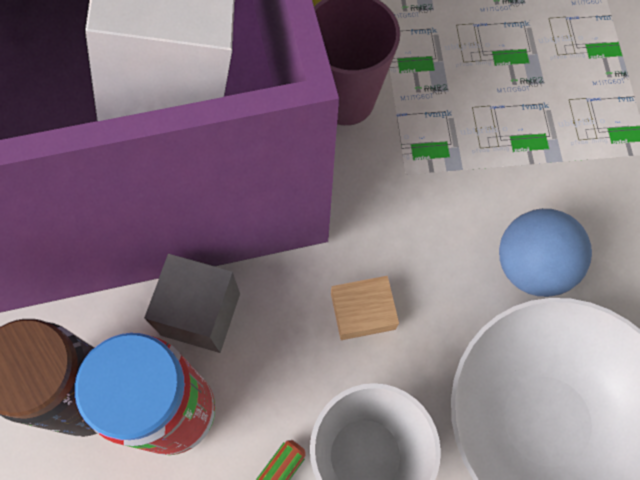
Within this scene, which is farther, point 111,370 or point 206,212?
point 206,212

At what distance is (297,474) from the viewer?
0.506m

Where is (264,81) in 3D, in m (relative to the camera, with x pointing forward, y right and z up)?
(0.612, -0.048, 0.138)

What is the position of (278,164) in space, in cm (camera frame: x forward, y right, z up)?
(41.4, -2.4, 4.4)

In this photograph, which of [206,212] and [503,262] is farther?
[503,262]

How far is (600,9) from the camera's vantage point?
645 mm

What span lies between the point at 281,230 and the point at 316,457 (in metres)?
0.166

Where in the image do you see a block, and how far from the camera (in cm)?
(193, 303), 48.7 cm

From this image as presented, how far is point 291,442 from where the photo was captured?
0.498 metres

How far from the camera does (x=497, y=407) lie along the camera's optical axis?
0.519 m

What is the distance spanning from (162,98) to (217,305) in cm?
15.2

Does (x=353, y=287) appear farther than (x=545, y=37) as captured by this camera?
No

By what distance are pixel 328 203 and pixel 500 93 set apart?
22.2 cm

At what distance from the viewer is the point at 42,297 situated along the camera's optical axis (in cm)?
53.3

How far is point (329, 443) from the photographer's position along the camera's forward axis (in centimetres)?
49.3

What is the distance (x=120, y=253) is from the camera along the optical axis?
48.6 centimetres

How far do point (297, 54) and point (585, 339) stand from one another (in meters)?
0.306

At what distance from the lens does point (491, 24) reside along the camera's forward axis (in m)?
0.638
